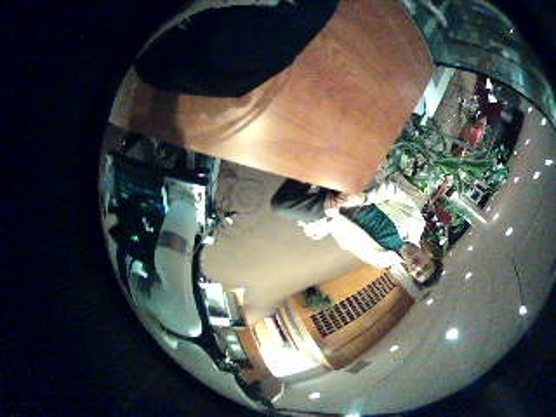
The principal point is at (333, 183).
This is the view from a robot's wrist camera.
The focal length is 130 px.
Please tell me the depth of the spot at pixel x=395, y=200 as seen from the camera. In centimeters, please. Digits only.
79.8
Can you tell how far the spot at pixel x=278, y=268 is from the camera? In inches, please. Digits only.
76.8
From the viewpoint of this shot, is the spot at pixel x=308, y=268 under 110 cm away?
no
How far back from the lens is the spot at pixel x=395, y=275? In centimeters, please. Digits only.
453.0
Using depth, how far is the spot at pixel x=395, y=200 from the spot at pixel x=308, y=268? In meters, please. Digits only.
2.615
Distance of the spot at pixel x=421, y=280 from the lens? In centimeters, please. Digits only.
52.7
